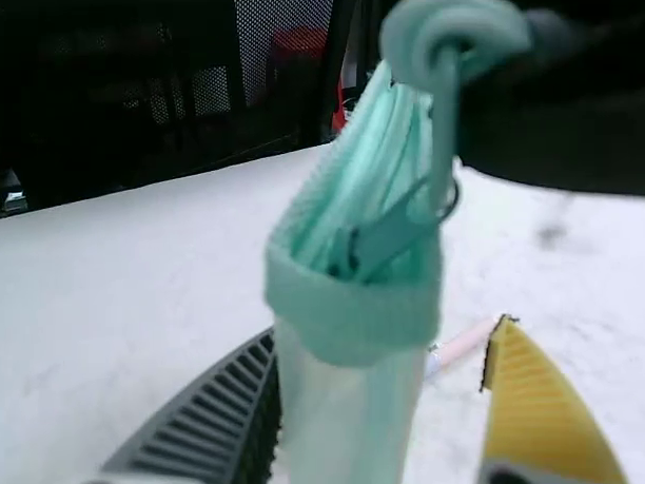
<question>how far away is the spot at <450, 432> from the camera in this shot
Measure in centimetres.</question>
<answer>approx. 27.7 cm</answer>
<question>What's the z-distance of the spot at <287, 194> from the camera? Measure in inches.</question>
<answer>approx. 18.9 in</answer>
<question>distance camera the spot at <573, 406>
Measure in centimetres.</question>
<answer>approx. 9.9 cm</answer>
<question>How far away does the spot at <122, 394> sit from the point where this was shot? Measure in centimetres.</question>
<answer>approx. 30.0 cm</answer>
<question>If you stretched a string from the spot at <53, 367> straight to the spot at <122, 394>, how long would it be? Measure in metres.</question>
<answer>approx. 0.057 m</answer>
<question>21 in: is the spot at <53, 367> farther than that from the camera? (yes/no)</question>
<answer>no</answer>
